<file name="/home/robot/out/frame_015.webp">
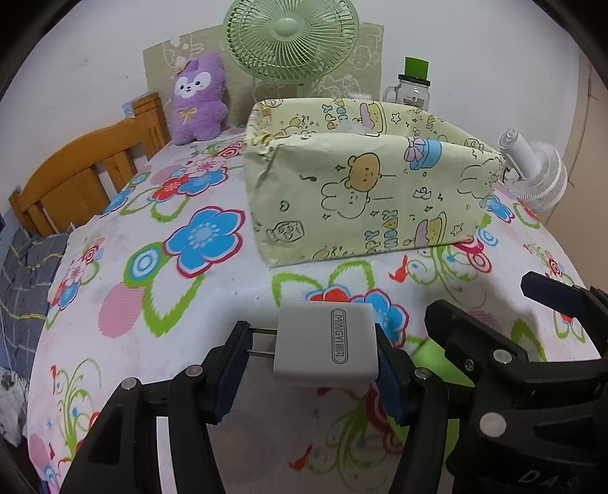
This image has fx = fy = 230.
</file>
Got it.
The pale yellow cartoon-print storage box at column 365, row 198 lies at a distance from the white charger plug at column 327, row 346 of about nine centimetres.
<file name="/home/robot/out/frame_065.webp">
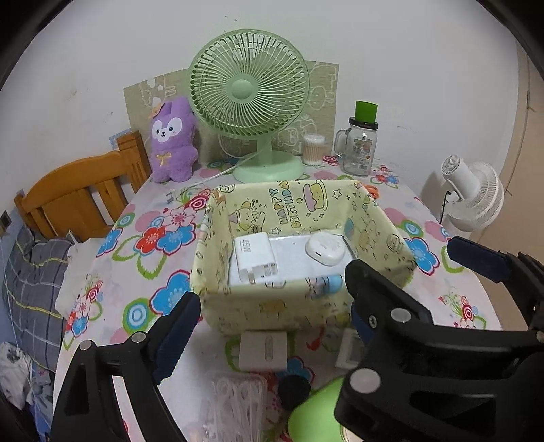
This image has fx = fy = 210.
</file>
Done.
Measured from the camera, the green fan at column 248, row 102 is twenty-nine centimetres away.
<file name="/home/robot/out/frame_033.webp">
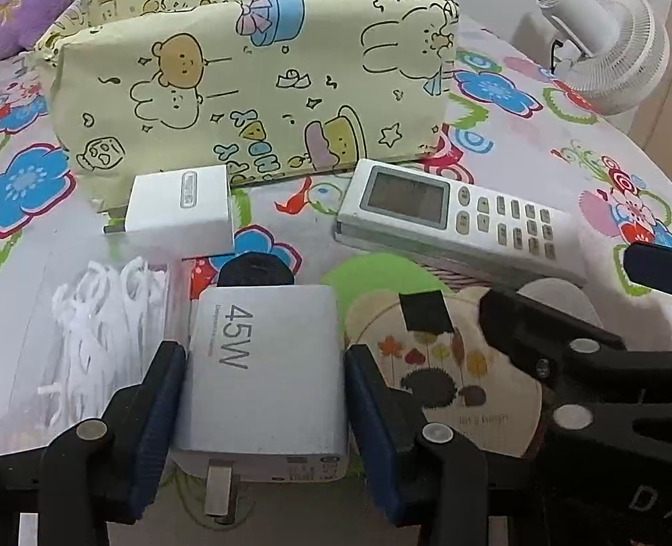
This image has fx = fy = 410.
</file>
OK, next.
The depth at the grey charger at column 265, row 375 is eleven centimetres.
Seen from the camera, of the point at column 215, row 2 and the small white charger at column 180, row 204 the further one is the point at column 215, row 2.
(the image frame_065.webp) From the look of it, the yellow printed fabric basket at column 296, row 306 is sixteen centimetres from the camera.
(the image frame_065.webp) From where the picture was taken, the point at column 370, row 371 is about four centimetres away.
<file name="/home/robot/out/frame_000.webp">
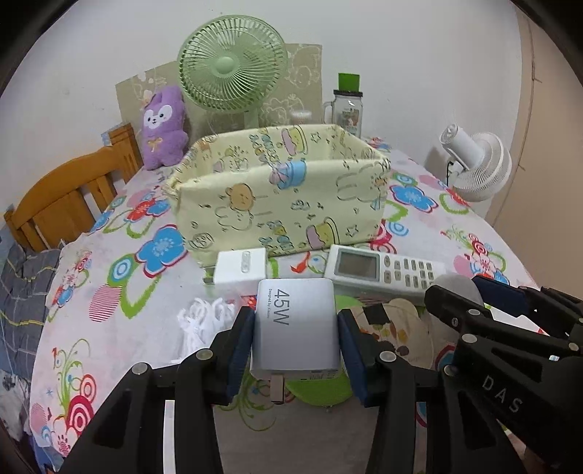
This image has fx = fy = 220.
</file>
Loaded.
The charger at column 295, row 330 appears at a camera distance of eleven centimetres.
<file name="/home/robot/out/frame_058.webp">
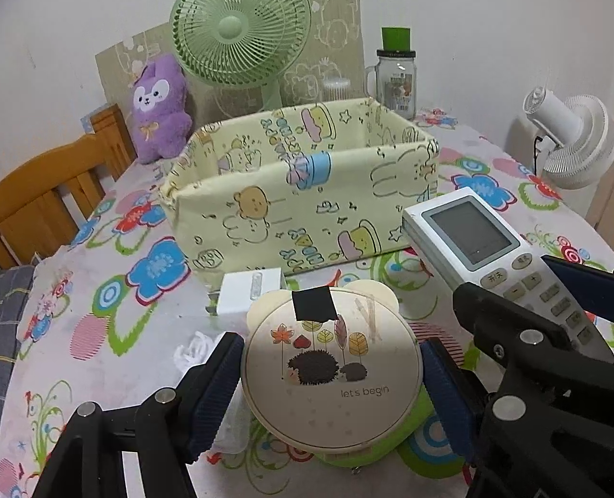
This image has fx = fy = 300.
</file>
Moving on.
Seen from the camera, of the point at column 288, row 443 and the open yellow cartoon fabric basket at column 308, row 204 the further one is the open yellow cartoon fabric basket at column 308, row 204.
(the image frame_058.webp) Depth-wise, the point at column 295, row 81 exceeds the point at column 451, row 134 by twelve centimetres.
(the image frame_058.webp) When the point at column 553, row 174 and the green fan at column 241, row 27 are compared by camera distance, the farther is the point at column 553, row 174.
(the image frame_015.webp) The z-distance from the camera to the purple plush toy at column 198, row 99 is thirty-five centimetres.
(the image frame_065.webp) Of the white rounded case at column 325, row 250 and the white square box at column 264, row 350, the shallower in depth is the white square box.
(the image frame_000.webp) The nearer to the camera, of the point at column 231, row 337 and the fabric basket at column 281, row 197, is the point at column 231, row 337.
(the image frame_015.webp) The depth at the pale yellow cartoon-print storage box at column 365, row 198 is thirteen centimetres.
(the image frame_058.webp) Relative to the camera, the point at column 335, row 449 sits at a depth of nine centimetres.
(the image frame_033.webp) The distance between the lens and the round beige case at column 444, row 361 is fourteen centimetres.
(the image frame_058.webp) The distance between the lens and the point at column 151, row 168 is fifty-one centimetres.
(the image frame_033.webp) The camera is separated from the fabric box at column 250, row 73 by sixteen centimetres.
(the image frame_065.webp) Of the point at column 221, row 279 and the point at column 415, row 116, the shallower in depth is the point at column 221, row 279.
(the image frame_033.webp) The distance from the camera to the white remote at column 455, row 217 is eighteen centimetres.
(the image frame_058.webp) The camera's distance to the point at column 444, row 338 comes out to eighteen centimetres.
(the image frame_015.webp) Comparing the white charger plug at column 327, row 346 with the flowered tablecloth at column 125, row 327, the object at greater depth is the flowered tablecloth.
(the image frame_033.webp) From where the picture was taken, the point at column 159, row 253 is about seventeen centimetres away.
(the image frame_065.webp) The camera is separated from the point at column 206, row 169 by fifty-two centimetres.
